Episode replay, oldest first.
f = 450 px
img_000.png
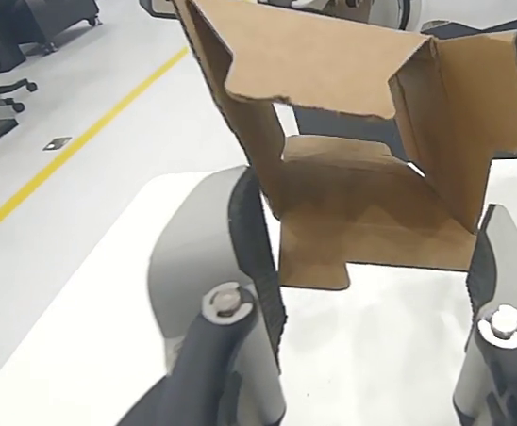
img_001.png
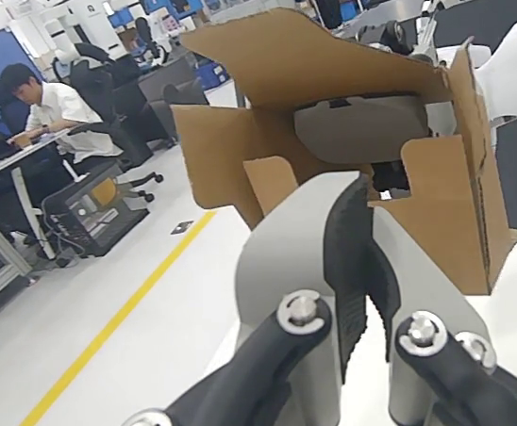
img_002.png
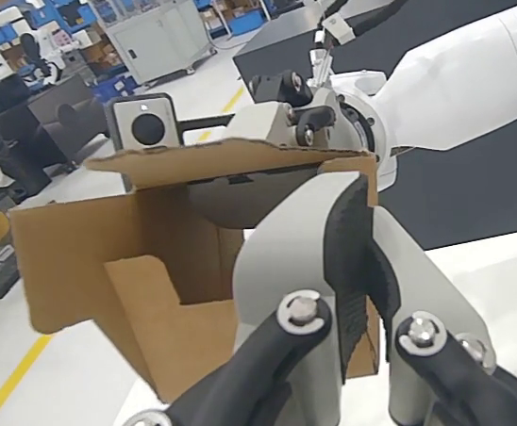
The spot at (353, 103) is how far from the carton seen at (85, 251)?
0.2 m.
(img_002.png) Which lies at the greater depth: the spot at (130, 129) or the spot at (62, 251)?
The spot at (130, 129).
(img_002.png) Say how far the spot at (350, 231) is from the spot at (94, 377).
2.0 m.
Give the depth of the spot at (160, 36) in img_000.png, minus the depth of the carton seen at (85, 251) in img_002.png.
3.7 m.
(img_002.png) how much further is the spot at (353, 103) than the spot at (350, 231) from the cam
0.2 m.
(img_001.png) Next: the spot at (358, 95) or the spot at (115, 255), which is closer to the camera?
The spot at (358, 95).
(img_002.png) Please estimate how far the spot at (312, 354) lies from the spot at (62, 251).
0.1 m.
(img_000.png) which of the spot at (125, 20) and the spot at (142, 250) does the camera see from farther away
The spot at (125, 20).
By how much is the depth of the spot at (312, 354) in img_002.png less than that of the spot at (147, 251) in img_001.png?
2.7 m.
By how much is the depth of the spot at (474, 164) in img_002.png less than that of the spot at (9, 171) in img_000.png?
1.5 m.
